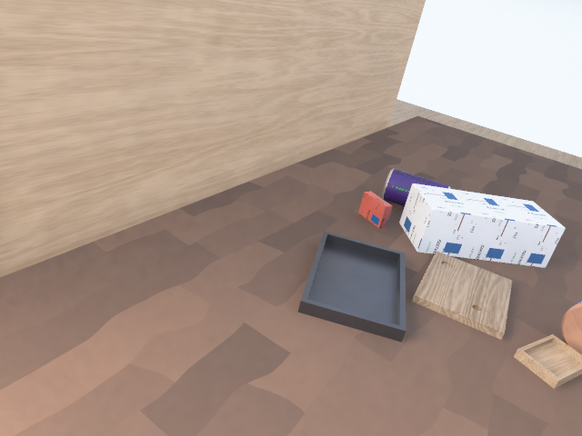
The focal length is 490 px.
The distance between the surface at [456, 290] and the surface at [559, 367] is 16.3 centimeters.
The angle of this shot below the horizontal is 26 deg.
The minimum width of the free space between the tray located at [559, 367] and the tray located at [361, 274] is 14.6 centimeters.
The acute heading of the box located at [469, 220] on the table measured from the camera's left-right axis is 6 deg.
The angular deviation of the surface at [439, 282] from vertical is 90 deg.
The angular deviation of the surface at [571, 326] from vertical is 0 deg.
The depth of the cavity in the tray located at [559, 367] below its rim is 0.8 centimeters.
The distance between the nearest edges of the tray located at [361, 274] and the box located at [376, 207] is 10.1 centimeters.
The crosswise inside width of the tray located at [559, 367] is 4.7 centimeters.
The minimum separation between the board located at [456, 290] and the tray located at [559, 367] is 2.9 centimeters.
